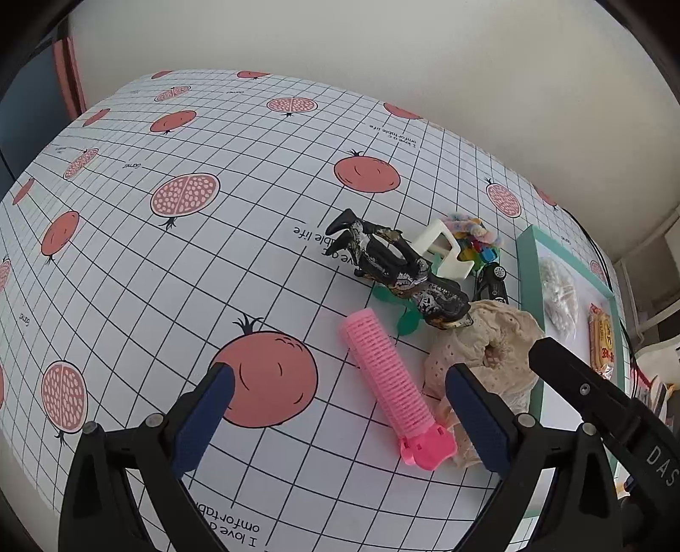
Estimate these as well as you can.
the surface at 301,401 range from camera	14.6 centimeters
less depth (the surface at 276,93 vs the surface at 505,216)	the surface at 505,216
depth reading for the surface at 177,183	21.1 centimeters
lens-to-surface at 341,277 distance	19.2 centimeters
